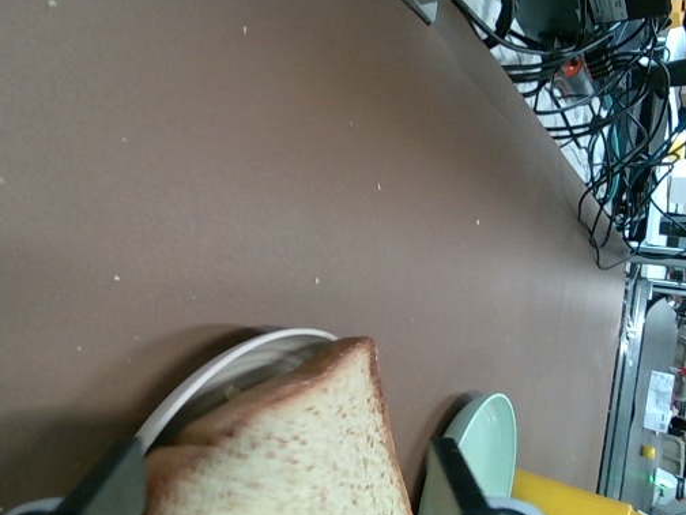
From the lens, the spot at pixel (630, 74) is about 80.2 cm away.
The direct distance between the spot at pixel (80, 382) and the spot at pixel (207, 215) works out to 8.7 cm.
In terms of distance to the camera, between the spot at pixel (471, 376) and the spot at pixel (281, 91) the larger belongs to the spot at pixel (471, 376).
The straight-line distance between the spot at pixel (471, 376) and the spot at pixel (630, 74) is 56.4 cm.
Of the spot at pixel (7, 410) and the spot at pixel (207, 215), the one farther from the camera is the spot at pixel (207, 215).
